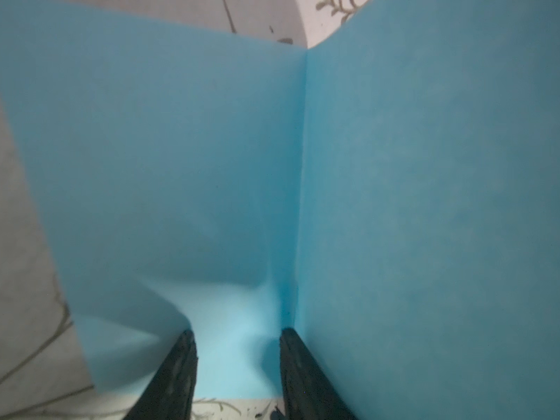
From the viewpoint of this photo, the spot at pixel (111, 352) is 7.0 cm away.
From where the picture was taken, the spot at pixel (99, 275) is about 6.1 cm away.
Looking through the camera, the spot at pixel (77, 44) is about 4.6 cm away.
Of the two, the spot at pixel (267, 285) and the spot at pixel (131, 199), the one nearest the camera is the spot at pixel (131, 199).
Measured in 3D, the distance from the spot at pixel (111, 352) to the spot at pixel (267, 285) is 5.9 cm.
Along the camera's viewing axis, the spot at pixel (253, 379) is 11.9 cm out.
